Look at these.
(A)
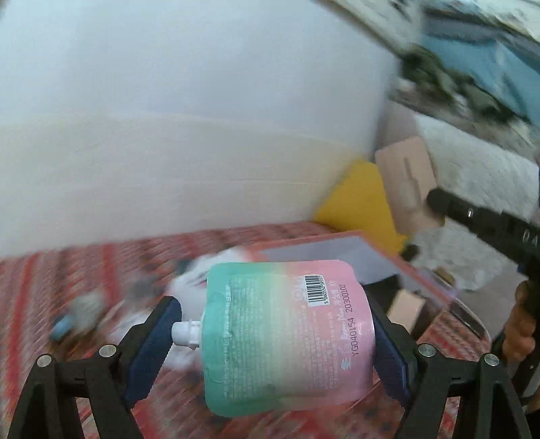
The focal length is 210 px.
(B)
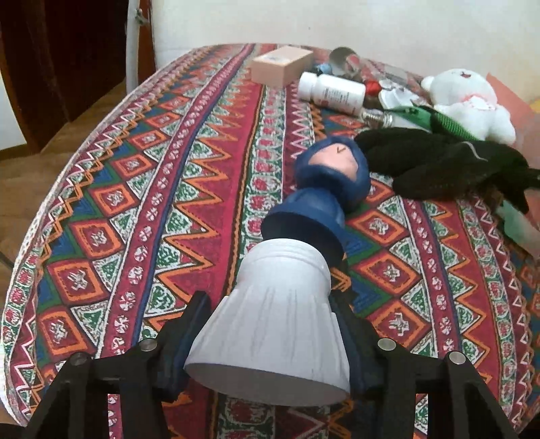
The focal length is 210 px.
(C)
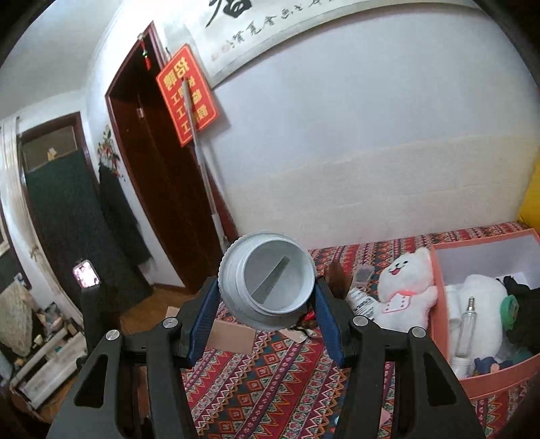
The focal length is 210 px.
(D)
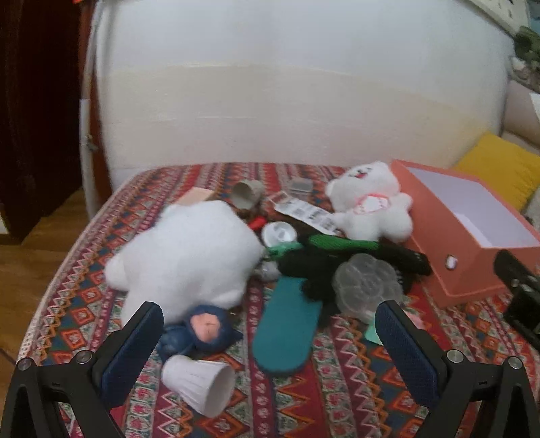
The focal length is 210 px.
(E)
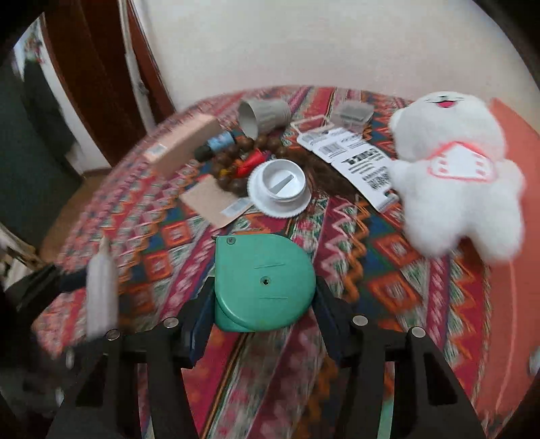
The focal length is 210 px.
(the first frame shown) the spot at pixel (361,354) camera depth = 74 millimeters
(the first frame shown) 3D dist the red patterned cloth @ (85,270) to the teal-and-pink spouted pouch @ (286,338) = 505 millimeters
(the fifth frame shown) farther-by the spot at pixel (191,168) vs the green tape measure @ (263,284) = 169 millimeters
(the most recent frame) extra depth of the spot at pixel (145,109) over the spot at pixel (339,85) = 148 millimeters
